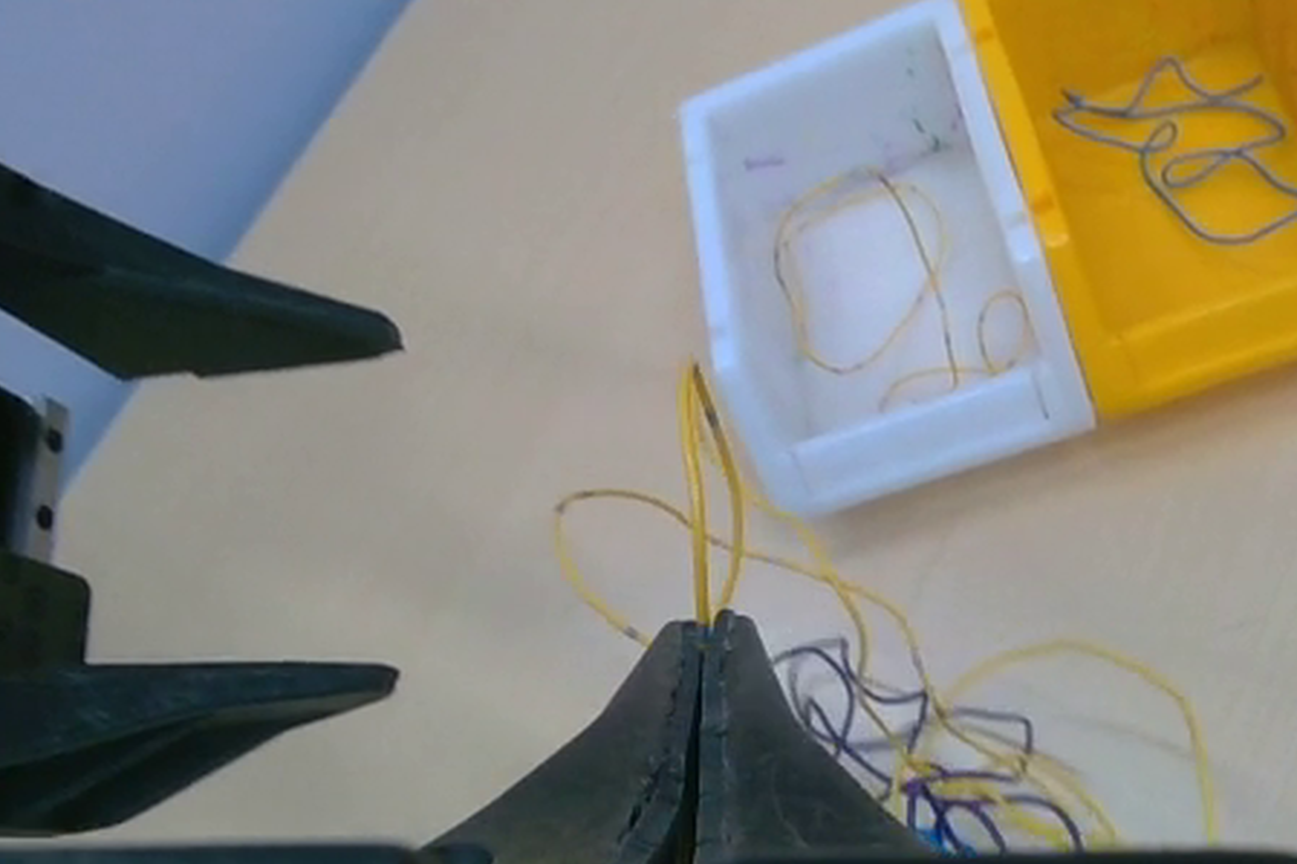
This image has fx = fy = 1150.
Q1. Let's figure out how wide the white bin at pixel (876, 119) is. In m, please. Number only.
A1. 0.119

